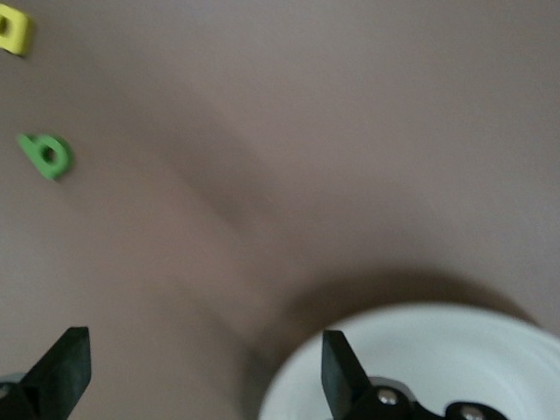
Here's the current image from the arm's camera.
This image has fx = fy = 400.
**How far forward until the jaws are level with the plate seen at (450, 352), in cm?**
5.4 centimetres

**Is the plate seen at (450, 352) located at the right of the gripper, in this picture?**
yes

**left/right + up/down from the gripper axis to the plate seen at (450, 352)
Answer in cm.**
right 13.3 centimetres; down 3.6 centimetres

